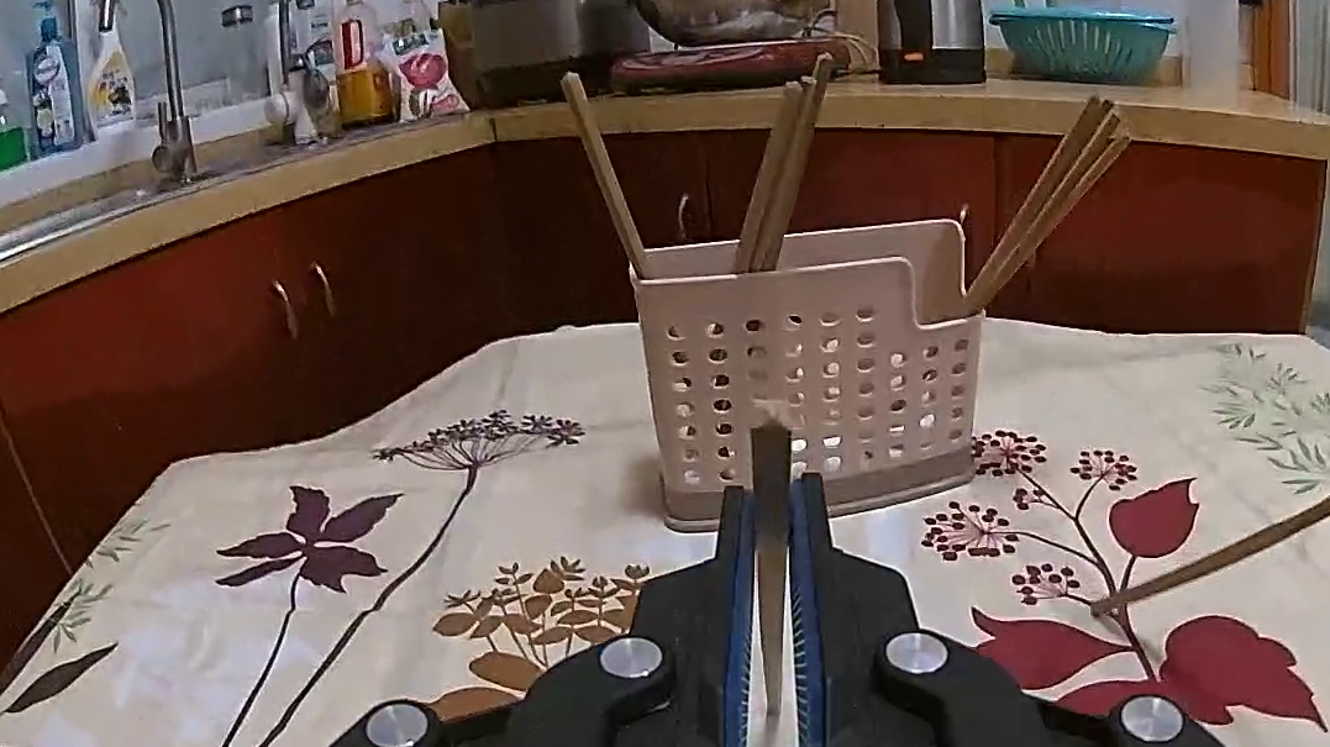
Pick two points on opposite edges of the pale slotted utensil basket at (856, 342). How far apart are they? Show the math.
Physical size ≈ 17.9 cm
Opposite edges: (650, 392), (979, 353)
Apparent size = √((979 - 650)² + (392 - 353)²) = 331 px
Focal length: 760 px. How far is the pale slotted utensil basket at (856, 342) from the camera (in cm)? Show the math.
Depth = focal length · physical size / apparent size = 760 · 17.9 / 331 = 41.1 cm
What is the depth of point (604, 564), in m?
0.38
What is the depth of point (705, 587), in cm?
9.1
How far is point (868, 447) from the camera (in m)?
0.41
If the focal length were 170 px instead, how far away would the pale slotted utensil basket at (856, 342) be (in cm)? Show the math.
Depth = focal length · physical size / apparent size = 170 · 17.9 / 331 = 9.2 cm
